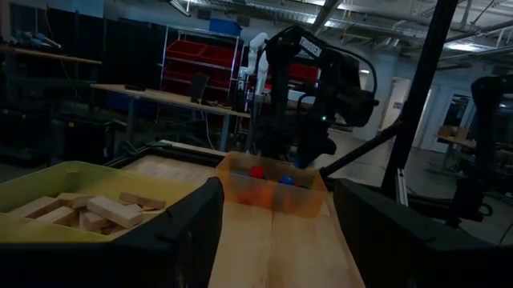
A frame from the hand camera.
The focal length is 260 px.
If I wanted my jaws lined up with the wooden block at pixel [106, 207], how far would I slide sideways (millimeters)? Use a full sentence. Measured left/right from the fingertips, the wooden block at pixel [106, 207] sits 226 mm to the left.
How much does the wrist need to advance for the fingertips to be even with the wooden block at pixel [106, 207] (millimeters)? Use a full sentence. The approach depth from the fingertips to the wooden block at pixel [106, 207] is about 216 mm.
Up or down, and how much, to bring the fingers in line with the wooden block at pixel [106, 207] in the wrist camera picture (millimeters)? Use a full sentence. Aligning the fingers with the wooden block at pixel [106, 207], as seen in the wrist camera, takes a vertical move of 151 mm down.
